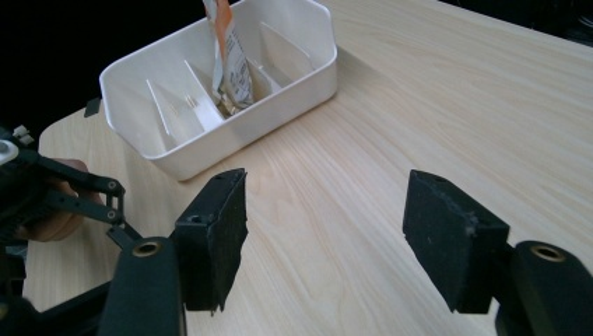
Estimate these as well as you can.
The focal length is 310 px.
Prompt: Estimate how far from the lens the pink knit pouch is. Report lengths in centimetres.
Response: not found

Prompt: Between pixel [279, 212] and pixel [206, 283], which is further from where the shot was taken?
Response: pixel [279, 212]

Prompt: What's the distance from my viewpoint to pixel [93, 132]? Report lengths in centimetres.
Response: 43.9

Prompt: Locate the pouch and estimate the distance from the camera (centimetres).
Response: [230, 56], 30.1cm

